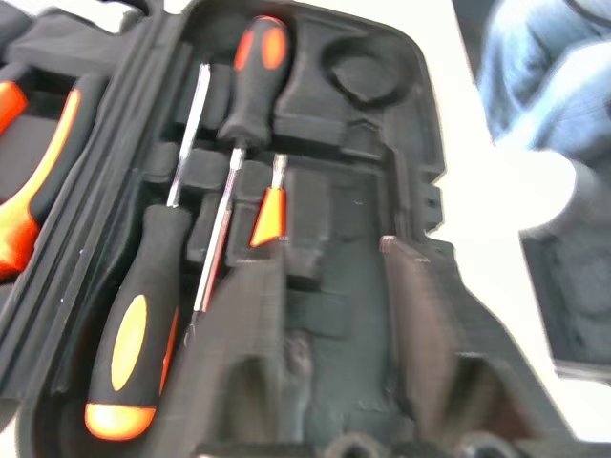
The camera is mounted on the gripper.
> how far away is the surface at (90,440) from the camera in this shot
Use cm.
11.3 centimetres
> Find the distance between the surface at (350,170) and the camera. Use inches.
7.4 inches
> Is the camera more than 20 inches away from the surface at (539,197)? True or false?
false
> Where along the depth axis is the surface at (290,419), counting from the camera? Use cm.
13.6 centimetres
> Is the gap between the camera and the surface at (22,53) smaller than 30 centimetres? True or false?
true
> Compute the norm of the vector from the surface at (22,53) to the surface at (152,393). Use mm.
163 millimetres
